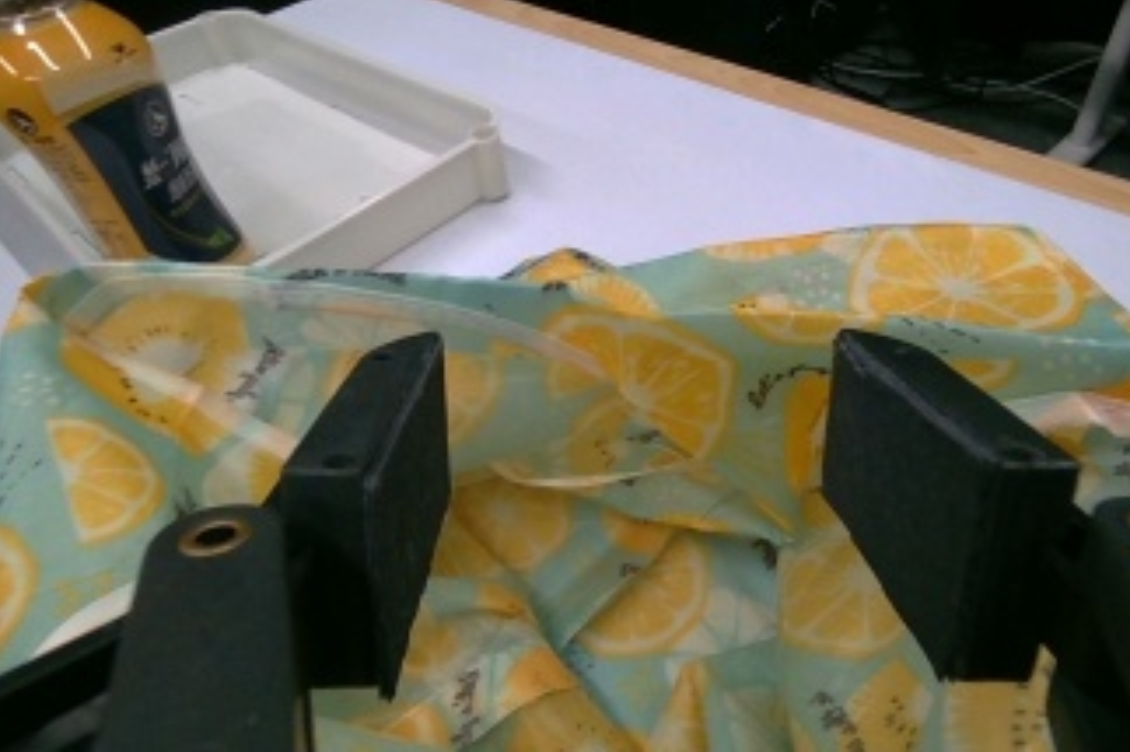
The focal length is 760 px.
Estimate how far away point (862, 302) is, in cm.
18.1
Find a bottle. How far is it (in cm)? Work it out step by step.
Position in the image: (64, 71)
Edges: (31, 148), (151, 52)
Apparent size = sqrt((151 - 31)**2 + (148 - 52)**2) = 154 px
Real size ~ 5.5 cm
Depth = focal length * real size / apparent size = 760 * 5.5 / 154 = 27.1 cm
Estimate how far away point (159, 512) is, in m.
0.149
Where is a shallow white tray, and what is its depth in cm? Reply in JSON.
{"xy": [344, 152], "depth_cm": 45.9}
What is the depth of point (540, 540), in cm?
23.7
